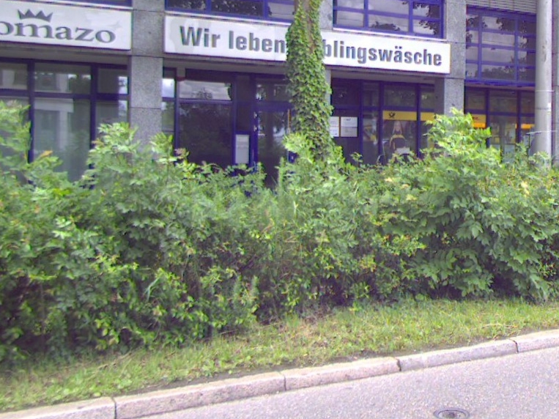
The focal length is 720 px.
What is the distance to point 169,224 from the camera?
17.7 feet

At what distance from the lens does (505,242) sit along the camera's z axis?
20.7 feet

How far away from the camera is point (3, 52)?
16.3 metres

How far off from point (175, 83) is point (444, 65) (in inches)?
257

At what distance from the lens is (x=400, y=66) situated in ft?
55.5

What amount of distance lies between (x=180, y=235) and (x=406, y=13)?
519 inches

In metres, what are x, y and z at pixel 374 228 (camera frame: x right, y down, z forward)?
(0.84, 0.16, 6.34)

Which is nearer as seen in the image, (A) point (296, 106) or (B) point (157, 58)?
(A) point (296, 106)

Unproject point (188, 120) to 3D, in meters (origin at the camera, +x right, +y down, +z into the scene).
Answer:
(-2.15, -2.10, 17.93)

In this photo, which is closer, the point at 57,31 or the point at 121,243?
the point at 121,243

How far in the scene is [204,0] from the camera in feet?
49.7

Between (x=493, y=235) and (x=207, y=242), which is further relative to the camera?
(x=493, y=235)

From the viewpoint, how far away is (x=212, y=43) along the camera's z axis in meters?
15.0

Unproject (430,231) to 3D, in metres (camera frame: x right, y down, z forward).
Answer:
(1.37, 0.20, 6.49)

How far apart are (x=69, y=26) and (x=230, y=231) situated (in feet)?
31.8

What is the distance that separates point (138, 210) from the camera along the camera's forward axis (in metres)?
5.36

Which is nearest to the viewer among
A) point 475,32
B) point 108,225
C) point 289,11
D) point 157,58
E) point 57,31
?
point 108,225

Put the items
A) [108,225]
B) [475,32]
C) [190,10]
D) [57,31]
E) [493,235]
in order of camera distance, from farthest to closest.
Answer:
[475,32]
[190,10]
[57,31]
[493,235]
[108,225]

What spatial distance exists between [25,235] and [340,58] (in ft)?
39.8

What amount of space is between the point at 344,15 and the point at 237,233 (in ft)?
37.9

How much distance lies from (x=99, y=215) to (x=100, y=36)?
9737 mm

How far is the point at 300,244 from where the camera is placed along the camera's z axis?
6.12 metres

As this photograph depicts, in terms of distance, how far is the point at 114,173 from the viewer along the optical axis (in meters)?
5.35
